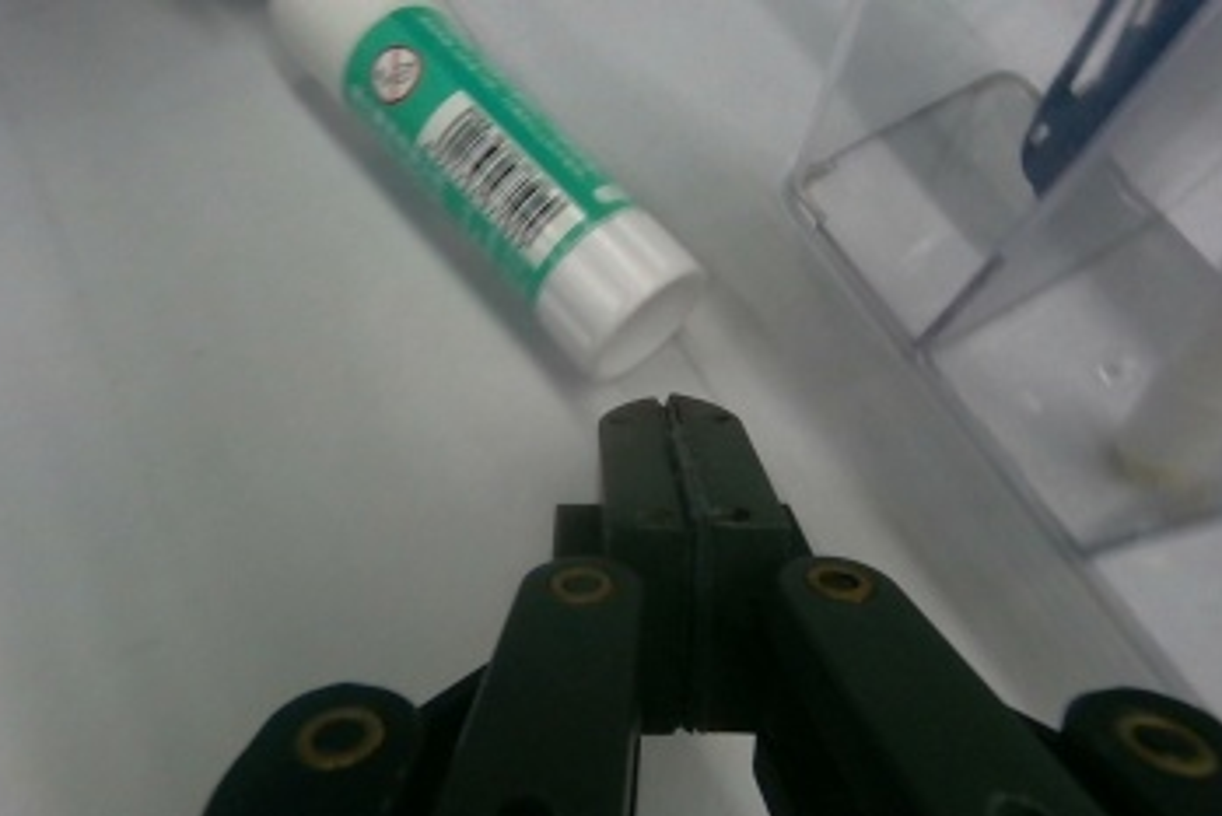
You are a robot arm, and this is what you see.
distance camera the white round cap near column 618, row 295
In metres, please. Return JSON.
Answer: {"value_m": 0.119}
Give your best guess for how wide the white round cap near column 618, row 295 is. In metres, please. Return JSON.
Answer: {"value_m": 0.025}
